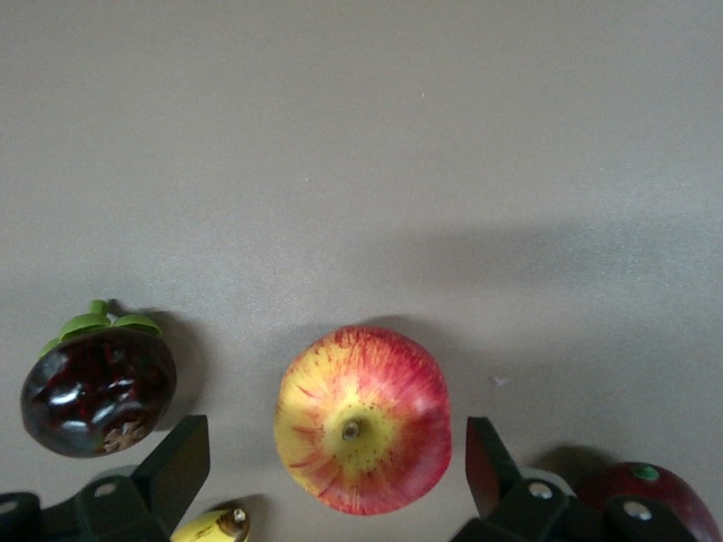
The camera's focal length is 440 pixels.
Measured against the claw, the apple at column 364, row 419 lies right.
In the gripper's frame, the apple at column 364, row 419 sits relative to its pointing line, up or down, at 0.4 in up.
